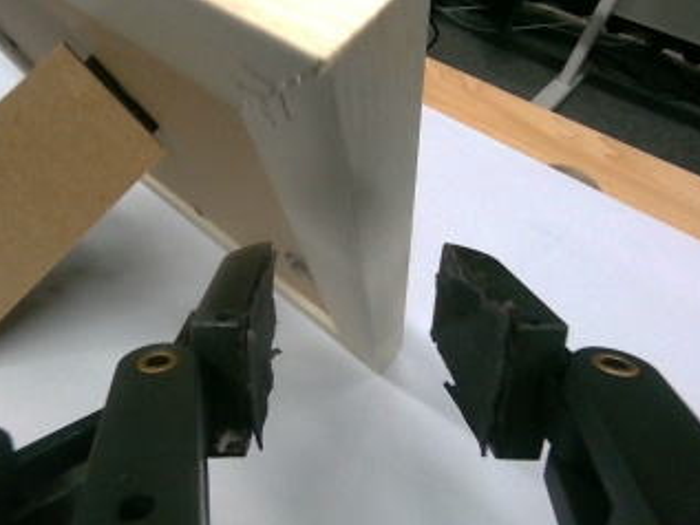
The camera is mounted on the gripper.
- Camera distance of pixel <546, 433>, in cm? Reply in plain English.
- Along the camera's viewing axis, pixel <546, 433> is 7.4 cm out.
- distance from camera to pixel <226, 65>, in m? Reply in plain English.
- The estimated depth of pixel <226, 65> from the camera is 0.066 m.
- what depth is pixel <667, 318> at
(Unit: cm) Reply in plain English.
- Along the camera's viewing axis, pixel <667, 318> is 27.8 cm out.
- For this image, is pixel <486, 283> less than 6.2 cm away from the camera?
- Nope
